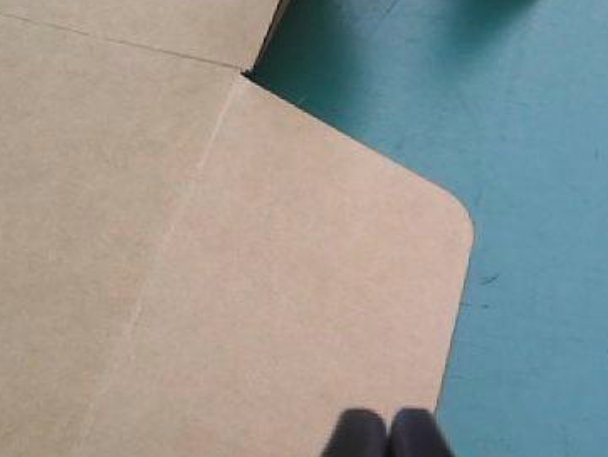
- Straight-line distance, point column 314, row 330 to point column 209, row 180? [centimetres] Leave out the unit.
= 6.9
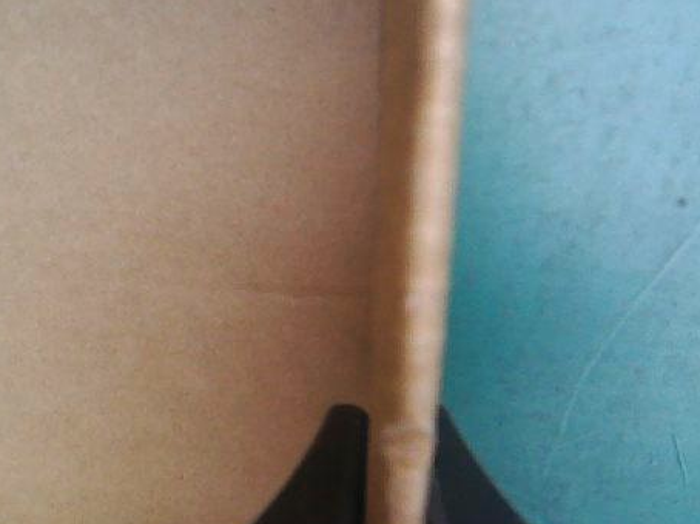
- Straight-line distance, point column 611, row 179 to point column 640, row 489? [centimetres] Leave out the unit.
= 6.7
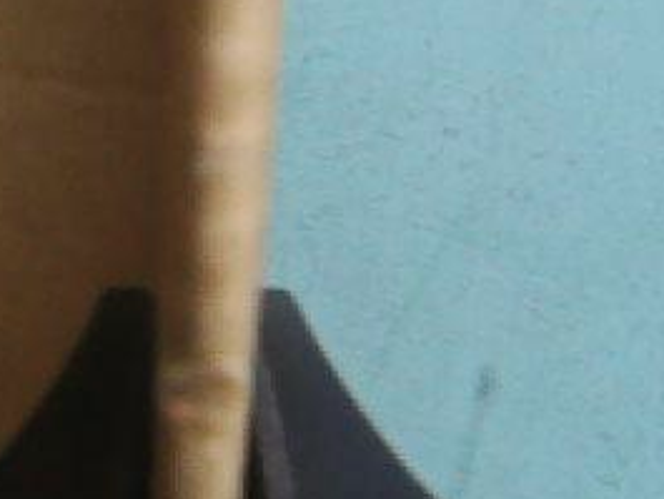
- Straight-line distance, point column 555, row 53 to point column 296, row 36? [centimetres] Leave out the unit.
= 8.5
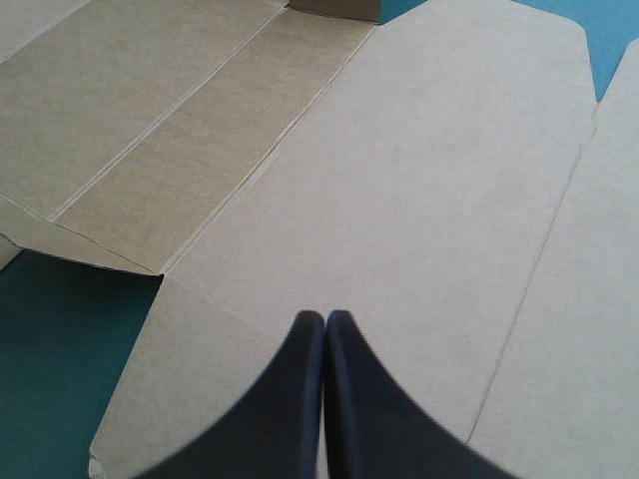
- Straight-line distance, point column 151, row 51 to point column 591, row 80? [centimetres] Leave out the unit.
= 35.5
